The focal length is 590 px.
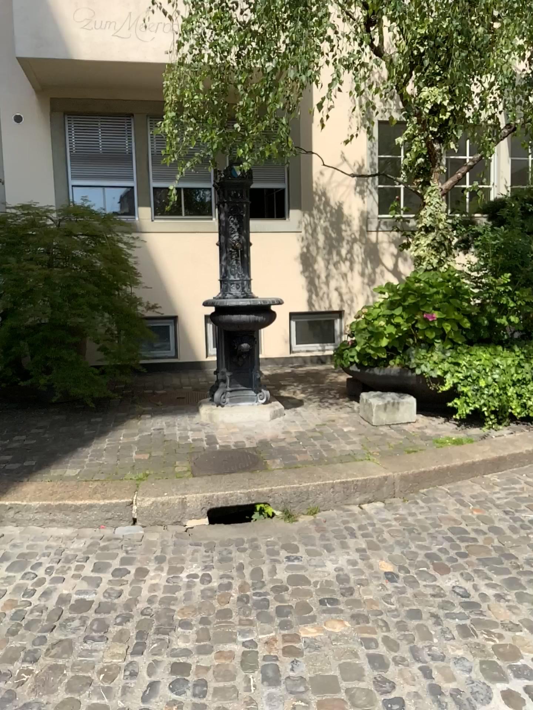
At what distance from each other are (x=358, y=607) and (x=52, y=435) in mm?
3014

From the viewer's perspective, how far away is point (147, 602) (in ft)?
8.19

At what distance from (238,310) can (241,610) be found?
2.59 metres

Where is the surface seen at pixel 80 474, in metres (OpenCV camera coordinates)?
(-1.24, 0.80, 3.93)

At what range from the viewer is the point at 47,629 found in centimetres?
229

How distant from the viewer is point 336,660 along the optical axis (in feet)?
6.83

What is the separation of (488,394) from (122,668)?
344 cm

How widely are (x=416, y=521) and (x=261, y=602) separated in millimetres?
1191

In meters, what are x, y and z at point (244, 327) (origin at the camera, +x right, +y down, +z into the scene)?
(-0.18, -0.20, 4.67)

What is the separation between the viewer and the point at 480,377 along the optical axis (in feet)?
15.1

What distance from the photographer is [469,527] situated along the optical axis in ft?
10.4

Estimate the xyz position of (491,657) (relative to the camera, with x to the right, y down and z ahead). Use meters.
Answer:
(0.79, 1.07, 2.09)

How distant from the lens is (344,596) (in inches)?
98.7

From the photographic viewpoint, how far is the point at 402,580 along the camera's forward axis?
2637mm

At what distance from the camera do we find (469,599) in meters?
2.46

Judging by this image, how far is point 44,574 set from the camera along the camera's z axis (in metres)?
2.74
